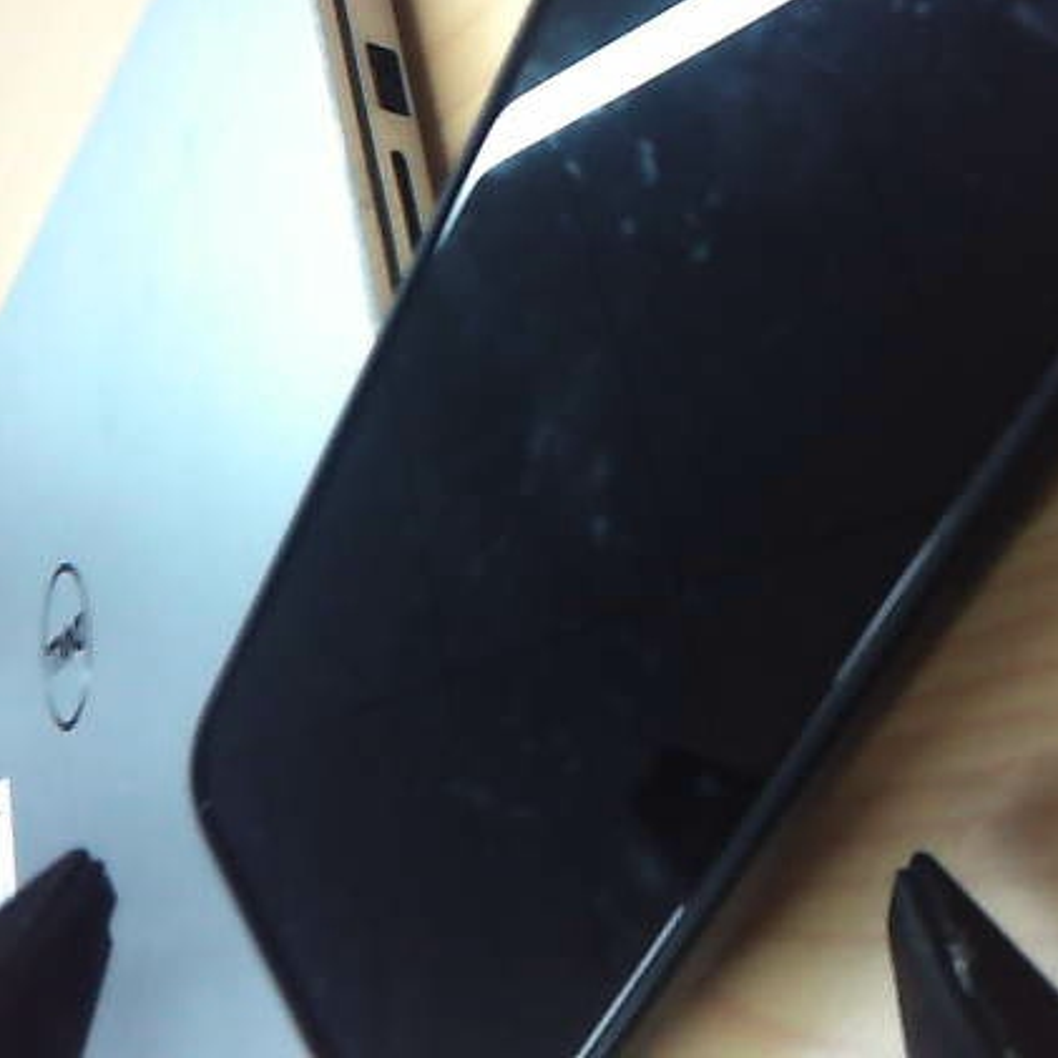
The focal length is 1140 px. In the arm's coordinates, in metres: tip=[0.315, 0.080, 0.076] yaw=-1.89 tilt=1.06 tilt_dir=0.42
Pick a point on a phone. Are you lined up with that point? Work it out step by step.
Phone: pixel (802, 355)
Spot straight below the gripper: (685, 867)
Offset right in the image ≈ 0.014 m
Offset up in the image ≈ 0.047 m
Image right, in the arm's axes = (cos(yaw), sin(yaw)) = (cos(-1.89), sin(-1.89)) = (-0.314, -0.949)
Image up, in the arm's axes = (-sin(yaw), cos(yaw)) = (0.949, -0.314)
Move = offset right * image right + offset up * image up = 0.014 * (-0.314, -0.949) + 0.047 * (0.949, -0.314) = (0.040, -0.028) m
New position = tip + move = (0.315, 0.080) + (0.040, -0.028) = (0.355, 0.052) m
Distance to move = sqrt(0.040^2 + (-0.028)^2) = 0.049 m
Lined up (within 0.02 m)? 0.049 >= 0.02, so no
